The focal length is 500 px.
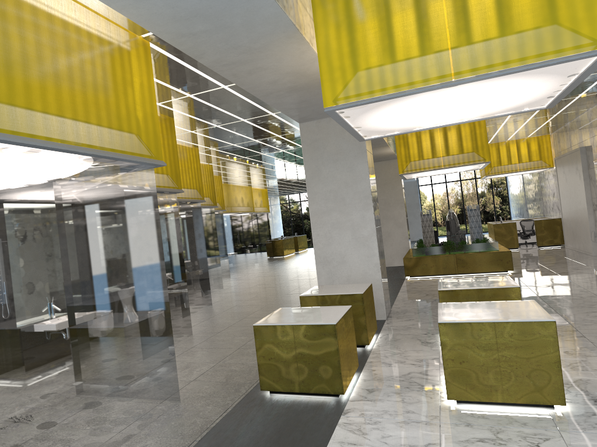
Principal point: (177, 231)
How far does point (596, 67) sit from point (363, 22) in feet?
8.99

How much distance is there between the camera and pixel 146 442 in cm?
660

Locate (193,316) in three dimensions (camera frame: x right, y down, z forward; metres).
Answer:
(0.50, 2.83, 16.36)

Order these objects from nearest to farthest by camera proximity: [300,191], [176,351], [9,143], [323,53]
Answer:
[9,143] → [323,53] → [176,351] → [300,191]

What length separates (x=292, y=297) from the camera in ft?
59.7

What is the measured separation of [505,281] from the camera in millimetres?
9346

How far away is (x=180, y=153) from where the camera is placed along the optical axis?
17.2m

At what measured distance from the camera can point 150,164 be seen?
309 inches

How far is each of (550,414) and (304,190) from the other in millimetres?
43527

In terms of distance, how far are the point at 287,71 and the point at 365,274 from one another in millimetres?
6333

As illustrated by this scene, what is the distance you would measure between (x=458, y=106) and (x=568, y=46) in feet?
6.61

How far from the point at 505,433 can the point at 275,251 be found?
3755 centimetres

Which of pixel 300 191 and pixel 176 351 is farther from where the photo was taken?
pixel 300 191

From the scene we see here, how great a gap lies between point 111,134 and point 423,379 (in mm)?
6126

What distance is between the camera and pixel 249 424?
6.84m

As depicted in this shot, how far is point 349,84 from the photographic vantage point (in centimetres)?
651

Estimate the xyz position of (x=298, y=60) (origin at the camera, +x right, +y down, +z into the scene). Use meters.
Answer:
(2.02, -2.83, 8.27)

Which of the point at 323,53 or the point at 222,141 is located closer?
the point at 323,53

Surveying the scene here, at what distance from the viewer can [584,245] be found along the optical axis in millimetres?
21744

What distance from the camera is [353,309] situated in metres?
10.0

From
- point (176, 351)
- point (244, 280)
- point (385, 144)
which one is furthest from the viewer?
point (244, 280)

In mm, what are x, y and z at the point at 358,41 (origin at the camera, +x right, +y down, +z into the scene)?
(2353, -2462, 6435)

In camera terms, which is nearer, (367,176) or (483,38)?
(483,38)
